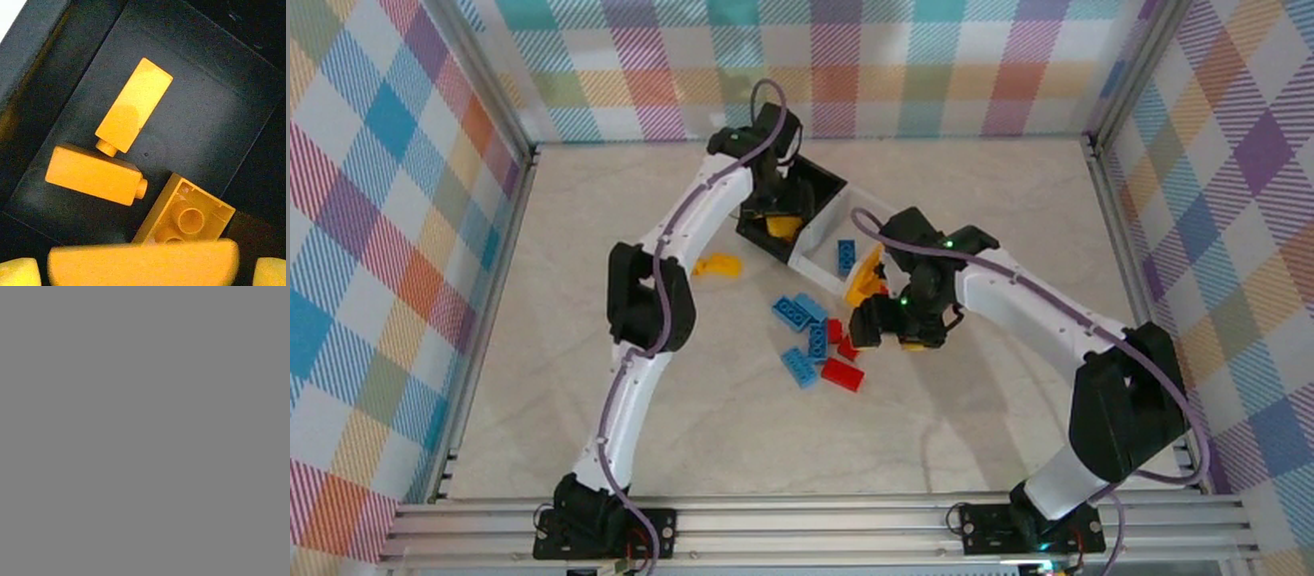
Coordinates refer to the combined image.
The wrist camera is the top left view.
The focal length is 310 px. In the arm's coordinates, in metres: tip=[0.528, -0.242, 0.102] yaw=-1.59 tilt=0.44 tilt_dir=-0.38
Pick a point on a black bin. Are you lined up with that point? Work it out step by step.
Black bin: pixel (18, 80)
Spot straight below the gripper: (124, 219)
Error right in the picture ≈ -0.034 m
Error up in the picture ≈ 0.056 m
Picture right, in the arm's axes = (cos(yaw), sin(yaw)) = (cos(-1.59), sin(-1.59)) = (-0.019, -1.000)
Picture up, in the arm's axes = (-sin(yaw), cos(yaw)) = (1.000, -0.019)
Move = error right × picture right + error up × picture up = -0.034 × (-0.019, -1.000) + 0.056 × (1.000, -0.019) = (0.057, 0.033) m
Goal = tip + move = (0.528, -0.242) + (0.057, 0.033) = (0.585, -0.209) m
Distance to move = √(0.057² + 0.033²) = 0.066 m
Lined up (within 0.02 m)? 0.066 ≥ 0.02, so no
